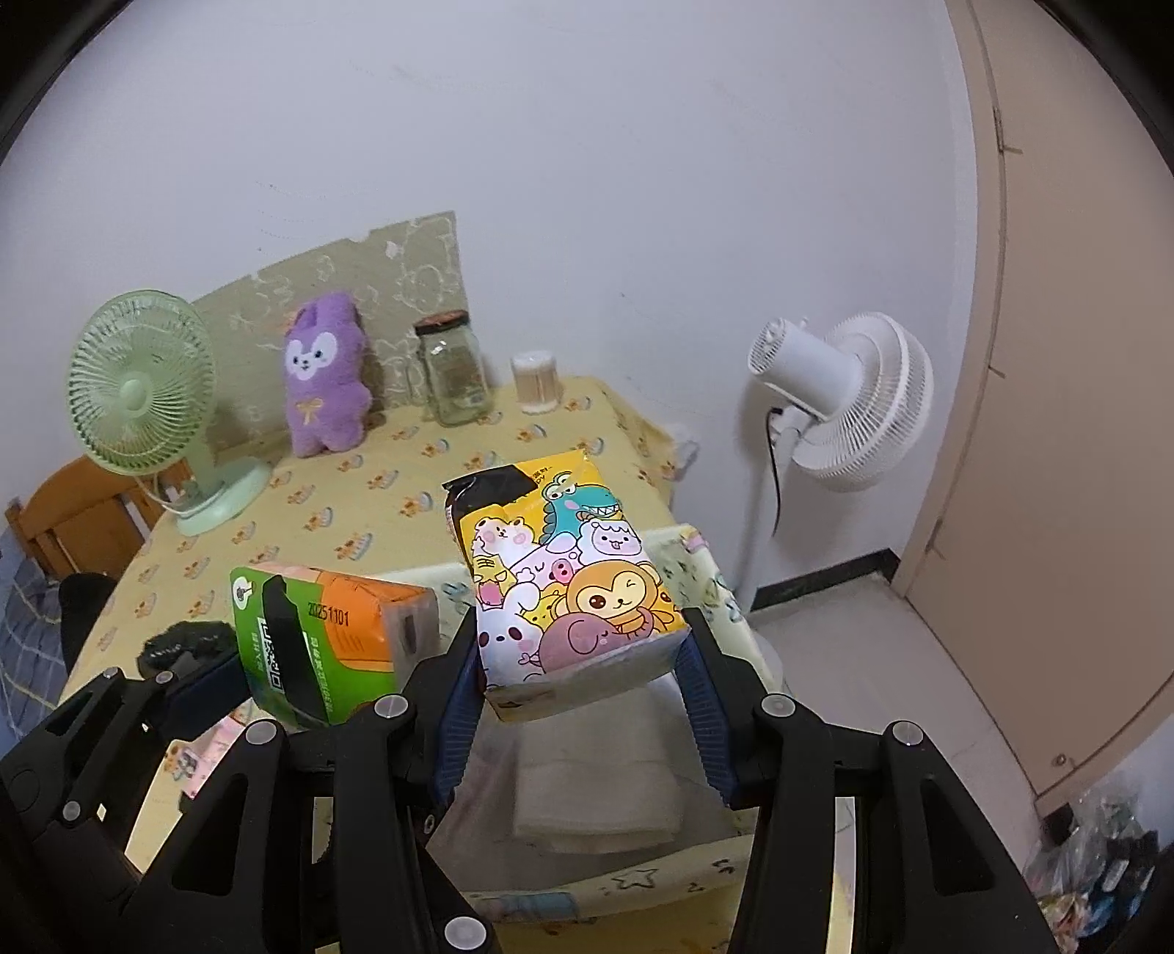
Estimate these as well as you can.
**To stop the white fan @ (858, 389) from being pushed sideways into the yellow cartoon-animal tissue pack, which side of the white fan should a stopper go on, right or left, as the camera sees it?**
Left

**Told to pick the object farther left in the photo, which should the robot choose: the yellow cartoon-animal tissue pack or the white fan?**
The yellow cartoon-animal tissue pack

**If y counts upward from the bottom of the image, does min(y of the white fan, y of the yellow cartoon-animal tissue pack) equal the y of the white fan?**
No

